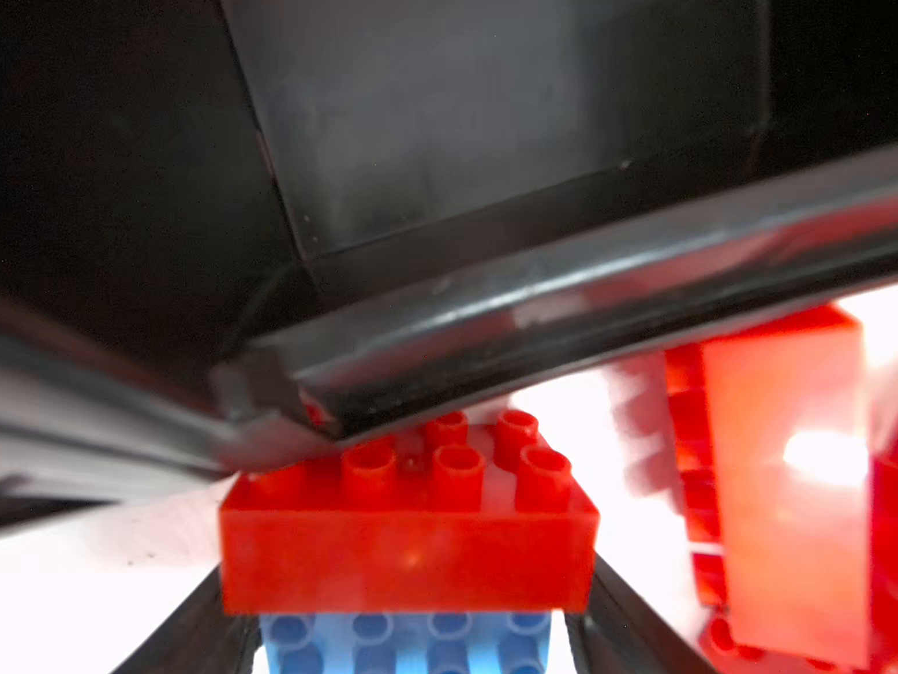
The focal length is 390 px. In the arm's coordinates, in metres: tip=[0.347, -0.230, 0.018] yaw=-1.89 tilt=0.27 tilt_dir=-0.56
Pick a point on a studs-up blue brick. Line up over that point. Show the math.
Studs-up blue brick: at (364, 653)
Spot straight below the gripper: (410, 560)
Gap right in the image ≈ -0.010 m
Gap up in the image ≈ -0.004 m
Image right, in the arm's axes = (cos(yaw), sin(yaw)) = (cos(-1.89), sin(-1.89)) = (-0.314, -0.949)
Image up, in the arm's axes = (-sin(yaw), cos(yaw)) = (0.949, -0.314)
Move = gap right × image right + gap up × image up = -0.010 × (-0.314, -0.949) + (-0.004) × (0.949, -0.314) = (-0.001, 0.011) m
Goal = tip + move = (0.347, -0.230) + (-0.001, 0.011) = (0.346, -0.219) m
Length of the move = √((-0.001)² + 0.011²) = 0.011 m
Lined up before the move (within 0.02 m)? 0.011 < 0.02, so yes
